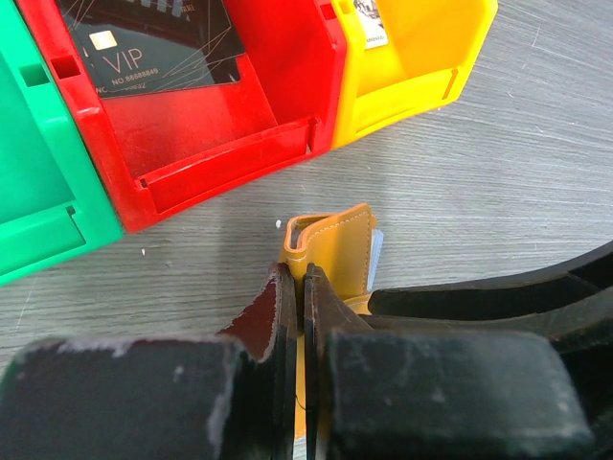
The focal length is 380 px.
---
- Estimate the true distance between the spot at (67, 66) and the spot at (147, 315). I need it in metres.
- 0.126 m
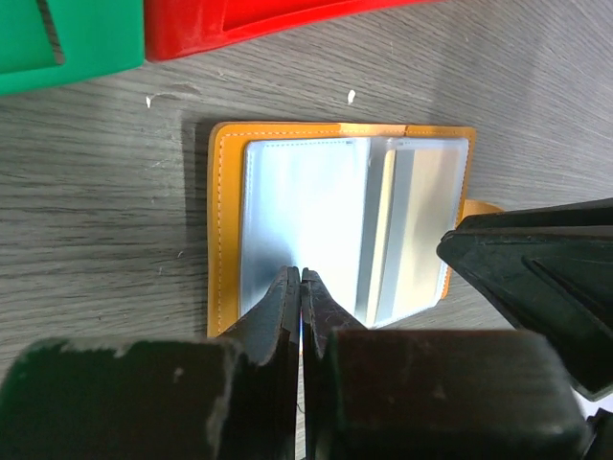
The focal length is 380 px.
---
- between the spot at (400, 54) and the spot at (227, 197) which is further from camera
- the spot at (400, 54)
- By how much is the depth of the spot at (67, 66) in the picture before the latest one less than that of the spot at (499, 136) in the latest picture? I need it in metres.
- 0.108 m
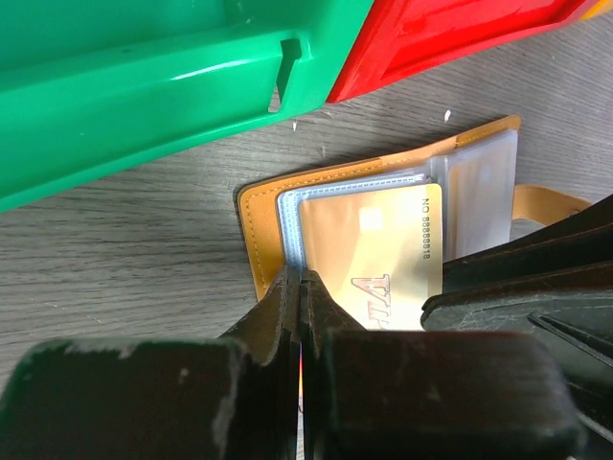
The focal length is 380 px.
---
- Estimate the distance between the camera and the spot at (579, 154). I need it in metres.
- 0.245 m
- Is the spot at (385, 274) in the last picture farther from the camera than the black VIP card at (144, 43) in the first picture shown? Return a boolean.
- false
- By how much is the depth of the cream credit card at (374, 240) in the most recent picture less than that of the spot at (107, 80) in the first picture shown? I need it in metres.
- 0.046 m
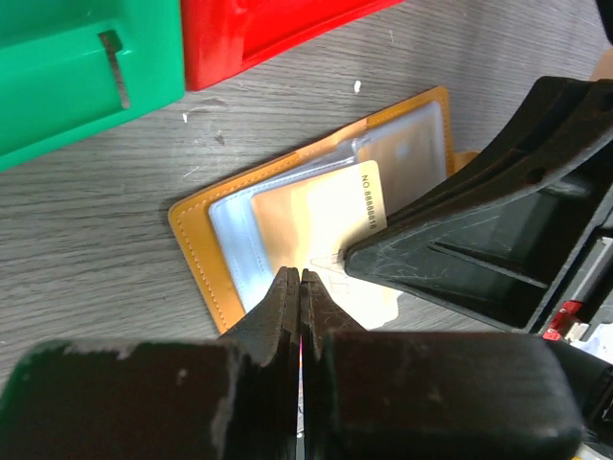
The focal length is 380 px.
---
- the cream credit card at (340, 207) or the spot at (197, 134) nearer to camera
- the spot at (197, 134)
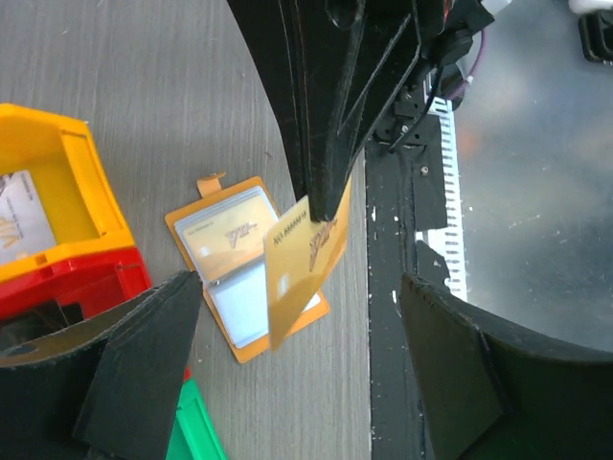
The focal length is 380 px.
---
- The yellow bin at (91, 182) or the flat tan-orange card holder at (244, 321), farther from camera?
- the flat tan-orange card holder
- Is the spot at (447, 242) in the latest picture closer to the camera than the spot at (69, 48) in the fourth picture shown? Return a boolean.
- false
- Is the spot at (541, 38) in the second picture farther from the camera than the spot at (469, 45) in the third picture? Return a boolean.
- true
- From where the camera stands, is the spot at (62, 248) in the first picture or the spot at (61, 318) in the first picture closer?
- the spot at (62, 248) in the first picture
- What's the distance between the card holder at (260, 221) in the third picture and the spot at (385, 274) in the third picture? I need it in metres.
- 0.056 m
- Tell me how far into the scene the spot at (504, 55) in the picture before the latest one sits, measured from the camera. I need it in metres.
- 0.225 m
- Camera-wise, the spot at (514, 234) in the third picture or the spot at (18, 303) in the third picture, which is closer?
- the spot at (18, 303) in the third picture
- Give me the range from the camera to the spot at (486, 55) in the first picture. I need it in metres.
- 0.334 m
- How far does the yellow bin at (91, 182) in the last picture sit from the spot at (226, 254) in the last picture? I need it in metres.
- 0.130 m
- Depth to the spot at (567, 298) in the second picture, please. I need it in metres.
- 0.142 m
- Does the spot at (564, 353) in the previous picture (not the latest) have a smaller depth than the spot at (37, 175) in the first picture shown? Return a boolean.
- false
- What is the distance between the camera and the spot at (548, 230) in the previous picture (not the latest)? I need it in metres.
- 0.147 m
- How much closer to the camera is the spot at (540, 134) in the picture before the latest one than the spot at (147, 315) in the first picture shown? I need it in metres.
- 0.048 m
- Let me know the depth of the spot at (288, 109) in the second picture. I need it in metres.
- 0.138 m
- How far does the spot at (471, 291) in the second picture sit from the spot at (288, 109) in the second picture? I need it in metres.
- 0.203 m
